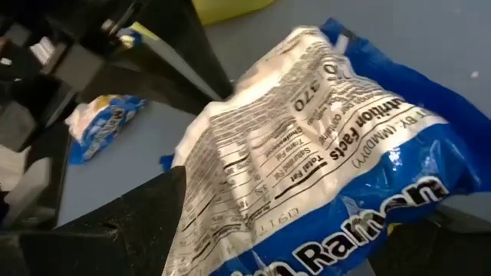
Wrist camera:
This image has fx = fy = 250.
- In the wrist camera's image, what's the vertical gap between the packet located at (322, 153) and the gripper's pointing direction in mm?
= 25 up
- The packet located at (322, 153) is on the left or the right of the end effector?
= right
